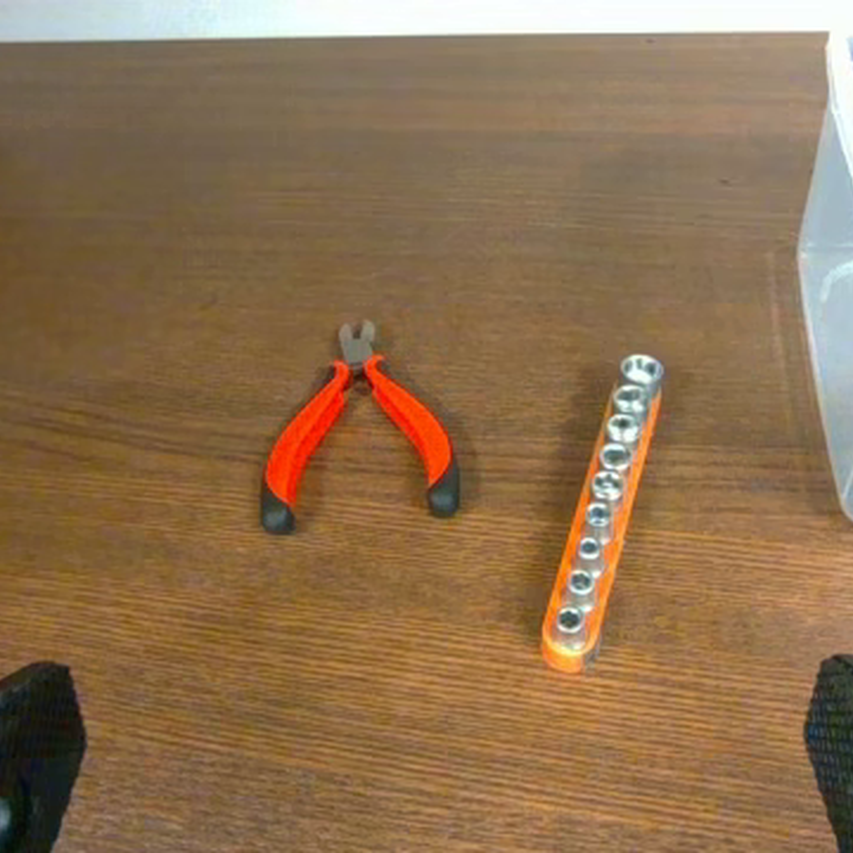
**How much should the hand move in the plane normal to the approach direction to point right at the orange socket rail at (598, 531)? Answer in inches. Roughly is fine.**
2in right, then 3in down

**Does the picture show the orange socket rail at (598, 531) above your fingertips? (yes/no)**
yes

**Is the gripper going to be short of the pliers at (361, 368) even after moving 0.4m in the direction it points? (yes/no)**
no

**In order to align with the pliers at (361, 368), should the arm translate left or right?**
left

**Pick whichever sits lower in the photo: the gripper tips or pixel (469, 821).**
pixel (469, 821)

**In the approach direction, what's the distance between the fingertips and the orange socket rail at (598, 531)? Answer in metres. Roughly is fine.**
0.14m

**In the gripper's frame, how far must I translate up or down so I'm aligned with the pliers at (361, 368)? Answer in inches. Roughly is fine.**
2in down

